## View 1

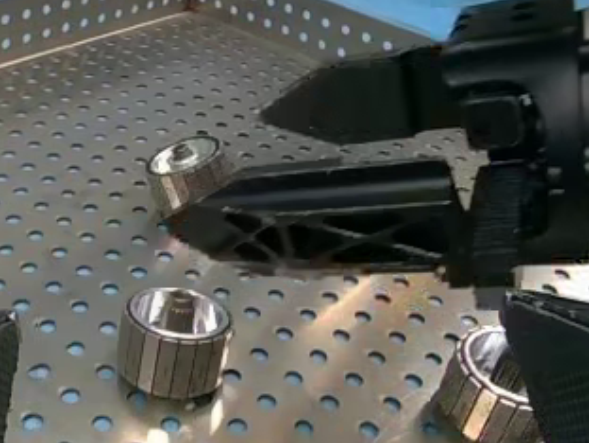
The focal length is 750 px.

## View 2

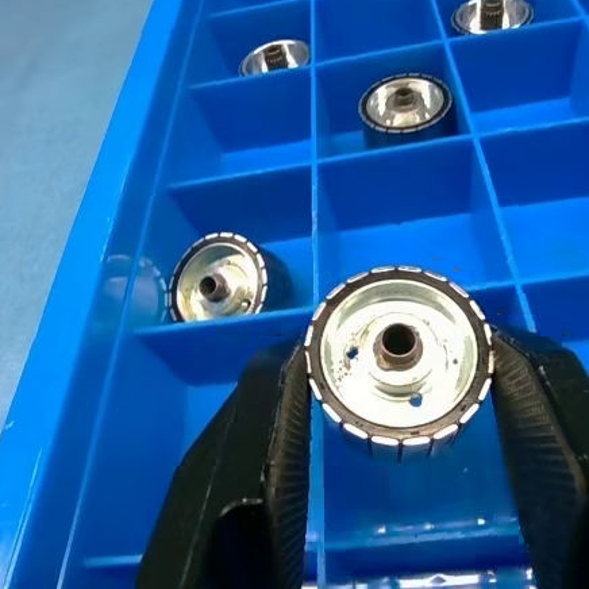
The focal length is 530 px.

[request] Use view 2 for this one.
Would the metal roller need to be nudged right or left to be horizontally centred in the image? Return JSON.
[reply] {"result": "left"}
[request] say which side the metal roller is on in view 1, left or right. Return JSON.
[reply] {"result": "left"}
